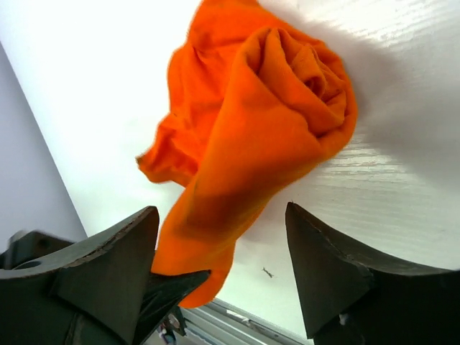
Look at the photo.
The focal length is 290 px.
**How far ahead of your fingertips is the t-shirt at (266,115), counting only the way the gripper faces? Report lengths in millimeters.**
About 13 mm.

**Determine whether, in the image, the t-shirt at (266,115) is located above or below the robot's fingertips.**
Above.

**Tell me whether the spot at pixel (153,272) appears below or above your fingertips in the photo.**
Below.

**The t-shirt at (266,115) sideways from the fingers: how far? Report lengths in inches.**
0.8 in right.

